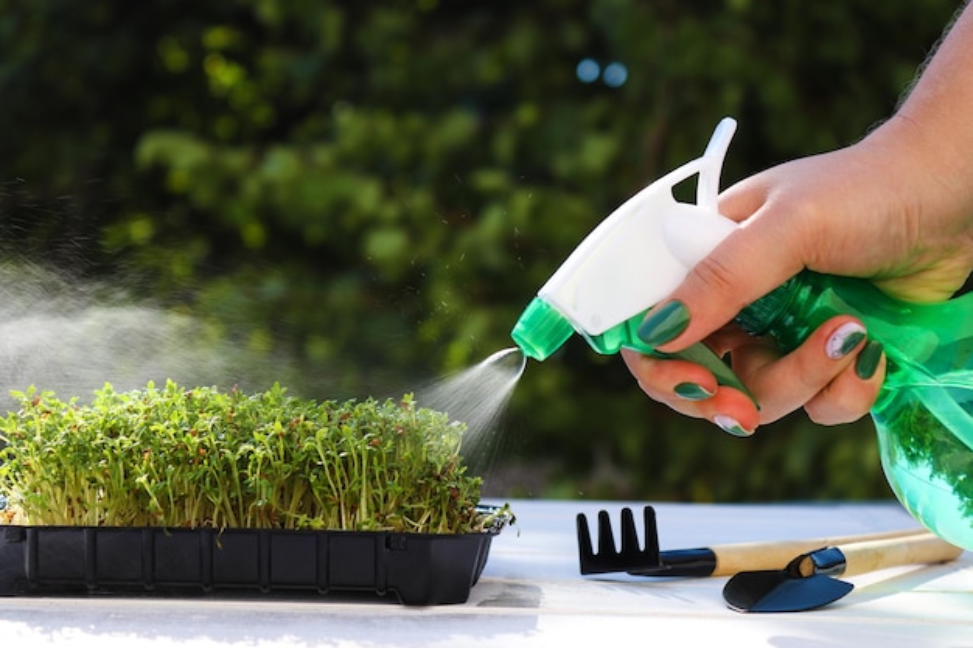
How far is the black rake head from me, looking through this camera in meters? 0.677 m
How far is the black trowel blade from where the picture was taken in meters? 0.634 m
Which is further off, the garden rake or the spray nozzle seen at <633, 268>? The garden rake
